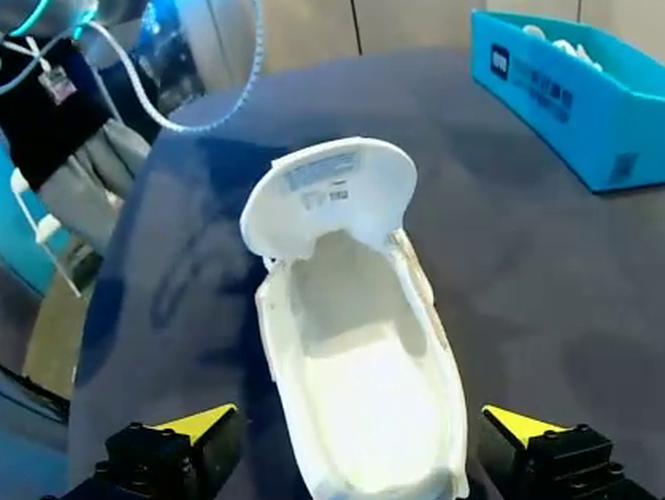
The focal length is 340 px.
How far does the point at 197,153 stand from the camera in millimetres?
527

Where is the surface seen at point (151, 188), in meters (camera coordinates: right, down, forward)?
(-0.300, -0.110, 0.492)

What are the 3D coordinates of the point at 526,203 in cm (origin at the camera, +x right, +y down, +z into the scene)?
(20.3, -5.4, 31.0)

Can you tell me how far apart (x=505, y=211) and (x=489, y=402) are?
7.70 inches

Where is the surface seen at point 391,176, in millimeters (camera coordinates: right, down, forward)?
(25, -32, 140)

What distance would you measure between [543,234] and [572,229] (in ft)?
0.124

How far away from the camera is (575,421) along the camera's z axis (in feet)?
0.558

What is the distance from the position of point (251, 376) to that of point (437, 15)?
1823mm

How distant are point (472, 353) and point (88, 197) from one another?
115.6cm

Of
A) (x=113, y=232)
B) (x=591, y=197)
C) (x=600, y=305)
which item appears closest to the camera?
(x=600, y=305)

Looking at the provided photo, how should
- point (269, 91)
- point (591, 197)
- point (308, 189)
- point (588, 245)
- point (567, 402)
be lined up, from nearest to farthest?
point (308, 189)
point (567, 402)
point (588, 245)
point (591, 197)
point (269, 91)

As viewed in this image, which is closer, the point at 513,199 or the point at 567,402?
the point at 567,402

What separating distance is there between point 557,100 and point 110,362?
1.992ft

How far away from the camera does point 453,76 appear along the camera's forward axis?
1.805 feet

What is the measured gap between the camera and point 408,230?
0.315 metres

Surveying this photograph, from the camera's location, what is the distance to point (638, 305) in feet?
0.682

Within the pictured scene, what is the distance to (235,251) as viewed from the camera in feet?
1.137

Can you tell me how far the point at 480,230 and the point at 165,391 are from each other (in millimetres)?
330

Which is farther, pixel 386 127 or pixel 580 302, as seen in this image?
pixel 386 127

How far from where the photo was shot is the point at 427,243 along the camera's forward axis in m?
0.300

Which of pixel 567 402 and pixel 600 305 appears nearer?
pixel 567 402

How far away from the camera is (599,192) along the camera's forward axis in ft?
0.992

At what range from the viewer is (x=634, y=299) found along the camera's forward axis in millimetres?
214
